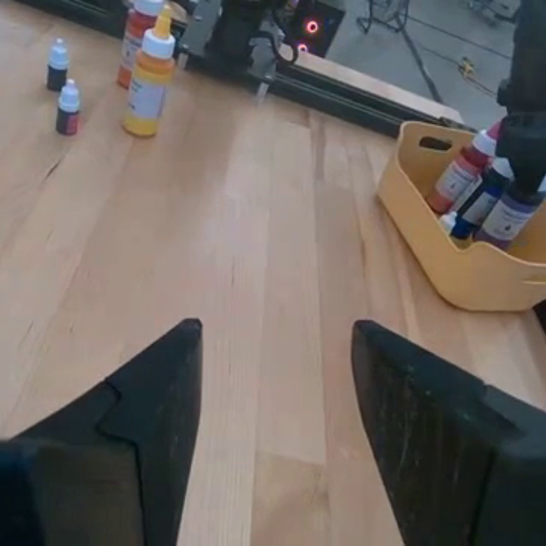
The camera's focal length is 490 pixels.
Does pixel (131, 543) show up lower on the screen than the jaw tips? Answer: Yes.
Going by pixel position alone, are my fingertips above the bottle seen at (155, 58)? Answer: No.
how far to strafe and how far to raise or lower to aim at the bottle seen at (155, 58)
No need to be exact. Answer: Left: 7 cm, up: 8 cm.
